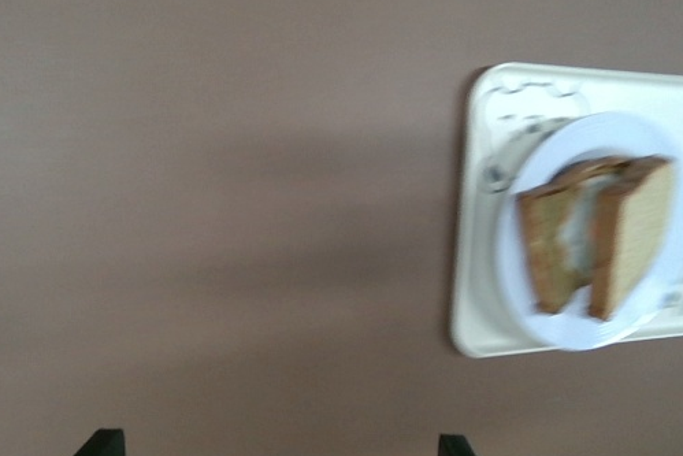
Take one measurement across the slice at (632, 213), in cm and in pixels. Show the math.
Physical span: about 12.4 cm
Opposite edges: (619, 305), (640, 160)
Apparent span = sqrt((640 - 619)^2 + (305 - 160)^2) = 147 px
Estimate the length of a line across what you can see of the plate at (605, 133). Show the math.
Physical span: about 24.1 cm
Opposite edges: (540, 341), (650, 122)
Apparent span = sqrt((650 - 540)^2 + (341 - 122)^2) = 245 px
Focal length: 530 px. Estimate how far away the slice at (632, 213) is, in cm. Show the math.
Distance from the camera = focal length * physical span / apparent span = 530 * 12.4 / 147 = 44.7 cm
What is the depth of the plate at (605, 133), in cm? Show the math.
Distance from the camera = focal length * physical span / apparent span = 530 * 24.1 / 245 = 52.1 cm
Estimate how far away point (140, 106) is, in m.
0.387
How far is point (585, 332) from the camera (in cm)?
51.3
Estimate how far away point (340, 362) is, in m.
0.475
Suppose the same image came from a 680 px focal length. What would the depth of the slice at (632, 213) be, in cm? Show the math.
Distance from the camera = focal length * physical span / apparent span = 680 * 12.4 / 147 = 57.4 cm
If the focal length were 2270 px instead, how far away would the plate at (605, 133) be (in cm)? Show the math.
Distance from the camera = focal length * physical span / apparent span = 2270 * 24.1 / 245 = 223.3 cm
